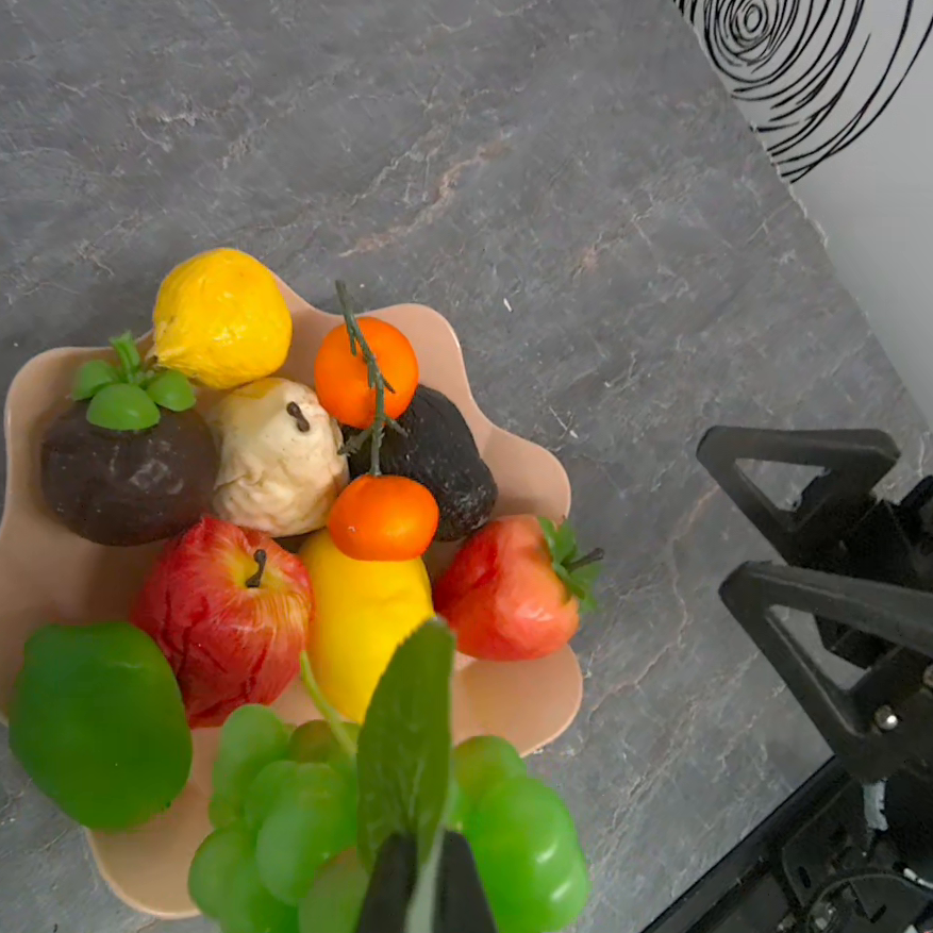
Which way does the green leaf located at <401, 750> slide in the picture if it's pulled away from the yellow wrinkled fruit located at <223, 316>, left or right?
Answer: right
Would 'it's to the right of the yellow wrinkled fruit located at <223, 316>' be a correct hint for locating the green leaf in this photo?
Answer: yes
Calling sorted(objects, key=lambda o: o.y) on pixel coordinates with y pointing down, which is last, the yellow wrinkled fruit located at <223, 316> or the apple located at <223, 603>?
Answer: the apple
If this were one lens of a stereo pair, which would show the smaller disparity between left and right images: the apple or the green leaf?
Answer: the apple
In normalised coordinates running from -1 at the left edge to +1 at the right edge, is the apple's horizontal coordinate negative or positive?
Answer: negative
